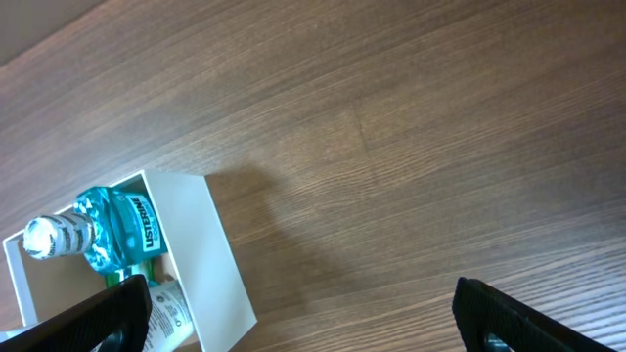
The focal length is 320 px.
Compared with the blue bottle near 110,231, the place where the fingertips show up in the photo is lower.
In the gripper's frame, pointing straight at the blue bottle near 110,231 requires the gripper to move down.
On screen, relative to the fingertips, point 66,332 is lower.
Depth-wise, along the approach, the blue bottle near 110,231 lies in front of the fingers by 14 cm.
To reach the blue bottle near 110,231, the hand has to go left.
